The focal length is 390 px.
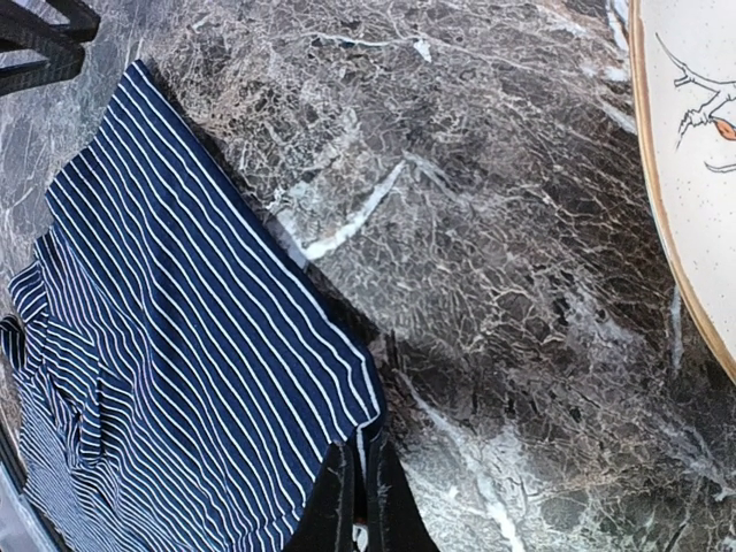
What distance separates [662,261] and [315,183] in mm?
112

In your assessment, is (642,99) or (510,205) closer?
(642,99)

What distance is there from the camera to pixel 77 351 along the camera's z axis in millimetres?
184

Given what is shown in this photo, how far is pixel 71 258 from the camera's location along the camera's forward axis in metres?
0.183

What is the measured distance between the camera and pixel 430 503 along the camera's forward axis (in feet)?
0.386

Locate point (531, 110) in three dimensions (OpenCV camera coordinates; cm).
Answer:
(5.2, -4.9, 10.2)

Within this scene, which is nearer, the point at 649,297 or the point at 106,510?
the point at 649,297

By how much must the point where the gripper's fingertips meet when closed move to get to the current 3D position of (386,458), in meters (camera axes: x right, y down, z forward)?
(0.007, -0.007, -0.004)

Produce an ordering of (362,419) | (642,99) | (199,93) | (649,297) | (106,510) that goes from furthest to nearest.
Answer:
(106,510), (199,93), (362,419), (649,297), (642,99)

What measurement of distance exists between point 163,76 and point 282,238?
108mm

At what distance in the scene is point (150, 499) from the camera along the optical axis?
0.169m

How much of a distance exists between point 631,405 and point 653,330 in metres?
0.023

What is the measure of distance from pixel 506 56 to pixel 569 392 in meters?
0.104

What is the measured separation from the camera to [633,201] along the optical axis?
9.3 centimetres

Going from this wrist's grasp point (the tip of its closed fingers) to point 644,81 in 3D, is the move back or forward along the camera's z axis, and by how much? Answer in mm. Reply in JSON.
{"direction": "back", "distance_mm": 26}

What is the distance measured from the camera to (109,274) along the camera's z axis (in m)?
0.169

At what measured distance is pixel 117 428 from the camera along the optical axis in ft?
0.570

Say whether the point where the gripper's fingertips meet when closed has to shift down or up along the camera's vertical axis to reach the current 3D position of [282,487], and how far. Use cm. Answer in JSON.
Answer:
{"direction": "down", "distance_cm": 2.8}

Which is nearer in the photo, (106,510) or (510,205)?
(510,205)

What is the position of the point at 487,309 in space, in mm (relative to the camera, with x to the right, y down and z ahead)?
(38, 10, 110)

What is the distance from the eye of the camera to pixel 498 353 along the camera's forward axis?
0.357 feet

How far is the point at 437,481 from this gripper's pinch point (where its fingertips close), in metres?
0.038

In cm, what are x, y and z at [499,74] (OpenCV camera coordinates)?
(4.4, -6.2, 10.5)

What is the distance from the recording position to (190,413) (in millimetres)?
151

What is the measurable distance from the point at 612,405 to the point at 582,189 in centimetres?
6.4

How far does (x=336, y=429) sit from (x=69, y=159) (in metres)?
0.218

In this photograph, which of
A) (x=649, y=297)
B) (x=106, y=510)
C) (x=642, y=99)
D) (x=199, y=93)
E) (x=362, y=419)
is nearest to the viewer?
(x=642, y=99)
